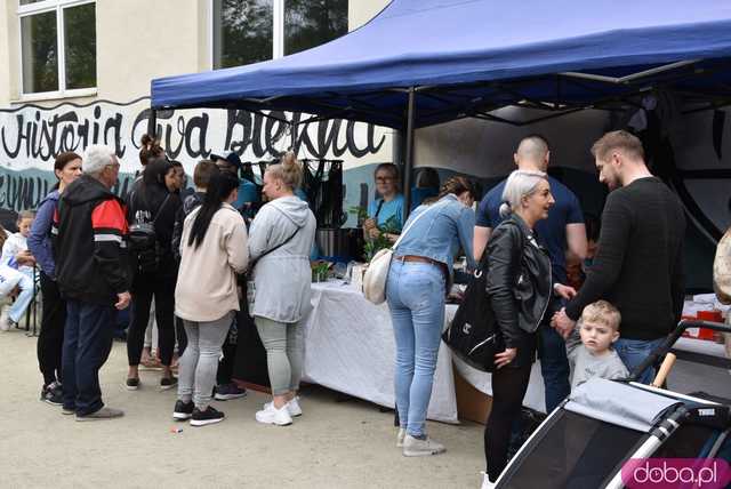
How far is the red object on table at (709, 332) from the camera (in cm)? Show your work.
Endpoints: (710, 310), (710, 340)
True size ≈ 15.8 cm
Apparent size = 340 - 310 = 30 px
Focal length ≈ 780 px
Depth = focal length * true size / apparent size = 780 * 15.8 / 30 = 410.8 cm
